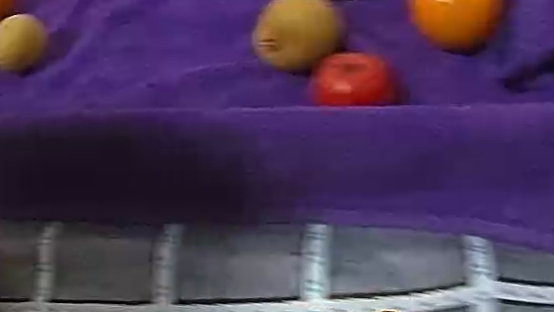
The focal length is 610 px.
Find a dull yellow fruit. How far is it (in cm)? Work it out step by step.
Pixel: (295, 31)
Edge pixels: (260, 57), (333, 3)
Apparent size = sqrt((333 - 260)^2 + (57 - 3)^2) = 91 px
Actual size ≈ 2.9 cm
Distance from the camera = focal length * actual size / apparent size = 610 * 2.9 / 91 = 19.4 cm
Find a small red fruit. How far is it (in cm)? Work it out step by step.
Pixel: (350, 76)
Edge pixels: (311, 79), (395, 79)
Apparent size = 395 - 311 = 84 px
Actual size ≈ 2.5 cm
Distance from the camera = focal length * actual size / apparent size = 610 * 2.5 / 84 = 18.2 cm
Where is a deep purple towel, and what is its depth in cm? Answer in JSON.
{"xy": [549, 138], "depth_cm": 13.9}
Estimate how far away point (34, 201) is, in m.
0.167
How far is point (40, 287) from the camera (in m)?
0.162
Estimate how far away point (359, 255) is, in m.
0.158
